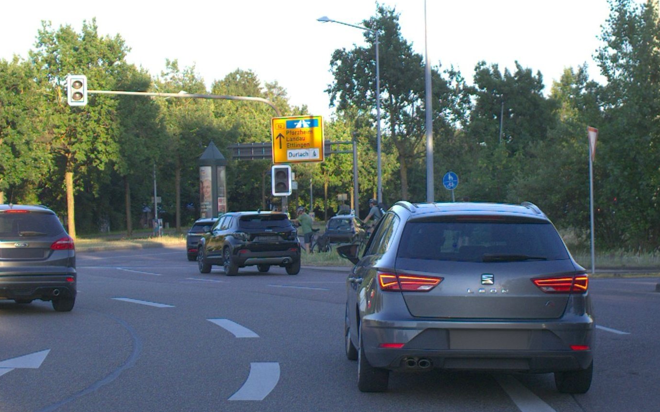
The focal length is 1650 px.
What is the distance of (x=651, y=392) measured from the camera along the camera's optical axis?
495 inches

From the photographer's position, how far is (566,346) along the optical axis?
36.2 ft

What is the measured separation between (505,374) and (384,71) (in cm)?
6585

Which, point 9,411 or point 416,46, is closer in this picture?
point 9,411

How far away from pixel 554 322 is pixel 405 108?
219ft

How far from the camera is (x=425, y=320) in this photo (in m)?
11.1

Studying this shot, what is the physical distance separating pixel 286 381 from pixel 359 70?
64122mm

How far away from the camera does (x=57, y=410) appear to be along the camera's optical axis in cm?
1147

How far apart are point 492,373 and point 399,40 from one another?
6687 centimetres

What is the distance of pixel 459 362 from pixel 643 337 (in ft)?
23.3

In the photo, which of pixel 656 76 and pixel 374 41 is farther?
pixel 374 41

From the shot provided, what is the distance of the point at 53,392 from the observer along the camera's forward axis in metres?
12.4

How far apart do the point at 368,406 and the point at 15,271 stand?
1055cm

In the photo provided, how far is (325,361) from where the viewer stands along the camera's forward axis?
49.0 feet

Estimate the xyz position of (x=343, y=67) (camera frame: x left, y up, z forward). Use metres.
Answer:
(-0.62, 6.34, 75.89)

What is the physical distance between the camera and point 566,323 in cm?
1114

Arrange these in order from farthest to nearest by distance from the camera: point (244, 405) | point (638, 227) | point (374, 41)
1. point (374, 41)
2. point (638, 227)
3. point (244, 405)

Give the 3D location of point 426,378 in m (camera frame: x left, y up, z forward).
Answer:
(-0.66, -1.17, 11.31)

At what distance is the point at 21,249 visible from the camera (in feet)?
69.8

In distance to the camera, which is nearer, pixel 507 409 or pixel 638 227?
pixel 507 409

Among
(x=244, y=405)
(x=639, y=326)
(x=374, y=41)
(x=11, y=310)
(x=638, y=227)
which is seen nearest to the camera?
(x=244, y=405)

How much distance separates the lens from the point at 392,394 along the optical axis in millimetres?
11848

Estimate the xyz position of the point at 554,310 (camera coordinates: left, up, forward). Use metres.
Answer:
(-1.51, -0.70, 11.14)
